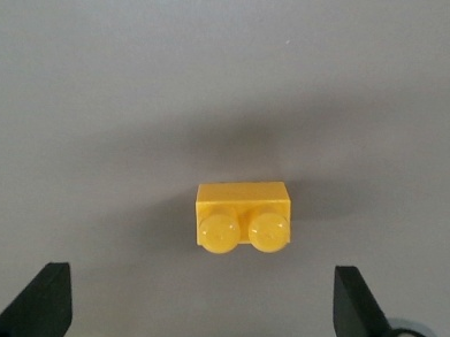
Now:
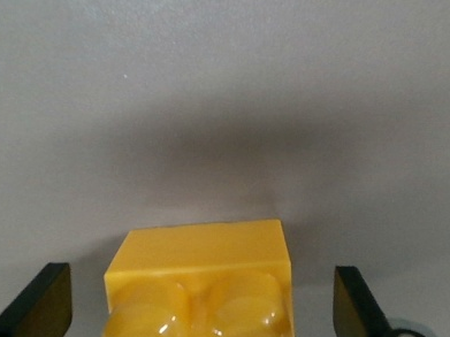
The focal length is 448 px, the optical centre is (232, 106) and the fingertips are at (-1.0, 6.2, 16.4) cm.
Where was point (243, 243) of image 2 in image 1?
[264, 192]
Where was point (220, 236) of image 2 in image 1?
[251, 188]
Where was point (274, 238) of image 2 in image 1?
[281, 191]
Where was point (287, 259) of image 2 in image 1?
[288, 199]
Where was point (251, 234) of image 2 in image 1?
[266, 188]
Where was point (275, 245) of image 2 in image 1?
[282, 194]
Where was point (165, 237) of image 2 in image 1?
[220, 187]
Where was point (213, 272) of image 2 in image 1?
[249, 204]
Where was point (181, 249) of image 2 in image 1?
[231, 193]
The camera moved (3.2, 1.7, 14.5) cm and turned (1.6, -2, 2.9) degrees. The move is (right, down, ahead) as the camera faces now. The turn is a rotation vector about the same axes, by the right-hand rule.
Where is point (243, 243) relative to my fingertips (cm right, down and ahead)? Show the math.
Match in image 1: (264, 192)
Lens distortion: small
Corrected for the turn = (264, 192) rotated by (-1.6, 2, -2.9) degrees = (285, 203)
Disparity in x = 285 - 243 = 42 px
Pixels from centre = 285 - 232 = 53 px
Depth = (focal length × move right - pixels from centre × move ahead) / disparity = (448 × 3.2 - 53 × 14.5) / 42 = (1433.6 - 768.5) / 42 = 665.1 / 42 = 15.8 cm
Right of the camera = (x - centre x) × depth / focal length = (243 - 232) × 15.8 / 448 = 0.4 cm
Down from the camera = (y - centre y) × depth / focal length = (243 - 106) × 15.8 / 448 = 4.8 cm
From the fingertips = (right, down, depth) - fingertips = (0.4, 4.8, 15.8) - (-1.0, 6.2, 16.4) = (1.4, -1.4, -0.6) cm
Between the fingers? maybe
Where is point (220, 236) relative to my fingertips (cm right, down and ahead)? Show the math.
Match in image 1: (251, 188)
Lens distortion: small
Corrected for the turn = (251, 188) rotated by (-1.6, 2, -2.9) degrees = (271, 200)
Disparity in x = 271 - 220 = 51 px
Pixels from centre = 271 - 232 = 39 px
Depth = (focal length × move right - pixels from centre × move ahead) / disparity = (448 × 3.2 - 39 × 14.5) / 51 = (1433.6 - 565.5) / 51 = 868.1 / 51 = 17.0 cm
Right of the camera = (x - centre x) × depth / focal length = (220 - 232) × 17.0 / 448 = -0.5 cm
Down from the camera = (y - centre y) × depth / focal length = (236 - 106) × 17.0 / 448 = 4.9 cm
From the fingertips = (right, down, depth) - fingertips = (-0.5, 4.9, 17.0) - (-1.0, 6.2, 16.4) = (0.5, -1.3, 0.6) cm
Between the fingers? maybe
